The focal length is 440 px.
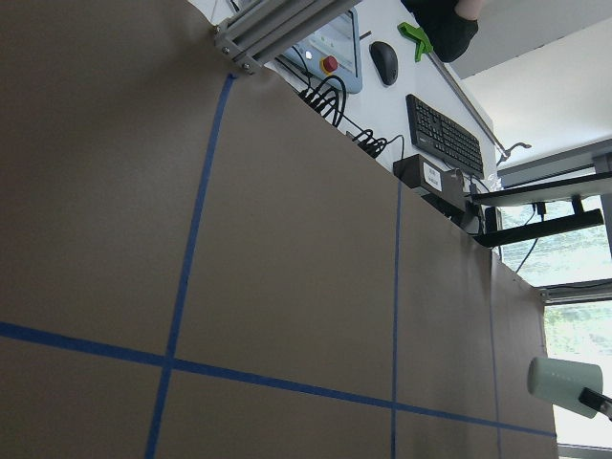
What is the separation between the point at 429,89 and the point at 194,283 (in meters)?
1.062

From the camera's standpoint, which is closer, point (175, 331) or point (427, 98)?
point (175, 331)

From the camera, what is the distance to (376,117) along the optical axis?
1.024m

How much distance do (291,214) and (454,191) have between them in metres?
0.660

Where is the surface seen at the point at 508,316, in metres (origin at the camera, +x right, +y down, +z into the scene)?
(0.502, 0.212, 1.100)

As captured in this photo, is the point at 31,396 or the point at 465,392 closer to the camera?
the point at 31,396

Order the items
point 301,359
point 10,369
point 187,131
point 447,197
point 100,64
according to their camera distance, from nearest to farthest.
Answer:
point 10,369 < point 100,64 < point 187,131 < point 301,359 < point 447,197

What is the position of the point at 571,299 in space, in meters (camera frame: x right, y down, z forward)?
(0.760, 0.196, 1.268)

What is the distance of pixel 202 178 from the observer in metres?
0.500

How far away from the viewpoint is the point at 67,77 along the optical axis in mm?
409

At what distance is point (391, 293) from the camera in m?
0.739

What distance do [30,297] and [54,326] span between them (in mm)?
30

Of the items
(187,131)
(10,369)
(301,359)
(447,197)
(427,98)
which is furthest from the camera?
(427,98)

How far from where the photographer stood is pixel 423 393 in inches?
29.35

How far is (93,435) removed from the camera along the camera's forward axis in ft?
1.202

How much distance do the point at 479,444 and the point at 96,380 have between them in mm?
758

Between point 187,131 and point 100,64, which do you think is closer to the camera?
point 100,64

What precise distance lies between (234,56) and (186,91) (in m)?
0.092

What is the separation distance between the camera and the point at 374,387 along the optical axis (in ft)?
2.145

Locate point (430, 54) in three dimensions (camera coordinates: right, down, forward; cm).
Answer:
(38.0, -53.7, 134.9)

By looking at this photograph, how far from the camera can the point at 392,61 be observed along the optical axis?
1.088 m

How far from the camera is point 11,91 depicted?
37.2 cm

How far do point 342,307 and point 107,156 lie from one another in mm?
370
